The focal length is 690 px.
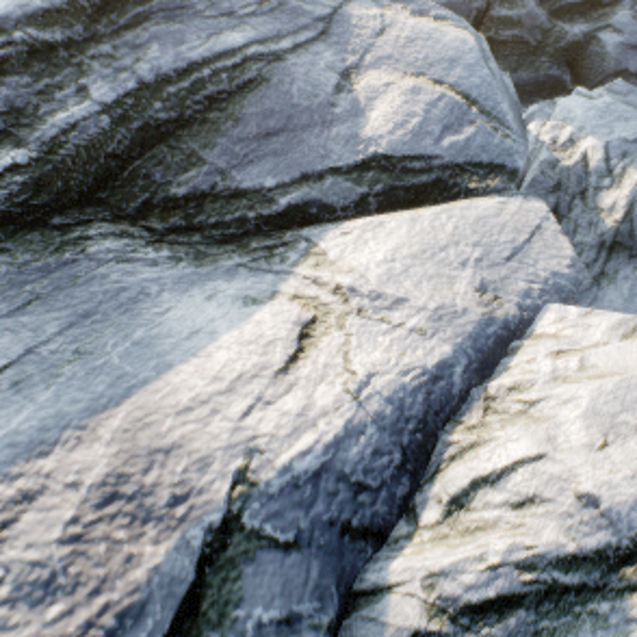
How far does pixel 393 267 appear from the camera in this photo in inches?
310

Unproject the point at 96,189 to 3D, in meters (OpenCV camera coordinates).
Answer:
(-2.72, -1.68, 9.08)

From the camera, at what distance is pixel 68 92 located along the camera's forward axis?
9.21 metres

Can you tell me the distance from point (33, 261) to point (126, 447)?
3110 millimetres

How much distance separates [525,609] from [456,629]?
491mm

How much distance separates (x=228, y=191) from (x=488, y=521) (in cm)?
543

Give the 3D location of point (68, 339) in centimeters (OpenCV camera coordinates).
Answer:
(-233, 12, 724)

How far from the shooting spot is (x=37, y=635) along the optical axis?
501cm

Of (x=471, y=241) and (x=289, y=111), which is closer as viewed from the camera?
(x=471, y=241)

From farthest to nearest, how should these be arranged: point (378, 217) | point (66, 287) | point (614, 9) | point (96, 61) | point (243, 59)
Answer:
point (614, 9) > point (243, 59) > point (96, 61) > point (378, 217) > point (66, 287)

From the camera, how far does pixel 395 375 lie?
652 cm

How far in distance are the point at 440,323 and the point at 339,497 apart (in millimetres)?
2087

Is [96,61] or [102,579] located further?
[96,61]

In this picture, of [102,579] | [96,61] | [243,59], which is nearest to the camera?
[102,579]

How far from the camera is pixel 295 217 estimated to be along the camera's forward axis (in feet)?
30.0

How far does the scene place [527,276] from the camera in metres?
7.64

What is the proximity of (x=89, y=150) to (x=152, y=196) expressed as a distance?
36.6 inches

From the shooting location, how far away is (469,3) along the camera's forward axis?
16103 mm

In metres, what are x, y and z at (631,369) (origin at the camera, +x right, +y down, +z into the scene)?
(2.80, 0.45, 5.99)

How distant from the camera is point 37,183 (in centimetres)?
858

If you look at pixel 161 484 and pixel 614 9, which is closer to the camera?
pixel 161 484

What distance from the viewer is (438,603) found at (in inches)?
203

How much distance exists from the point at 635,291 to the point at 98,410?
25.0ft
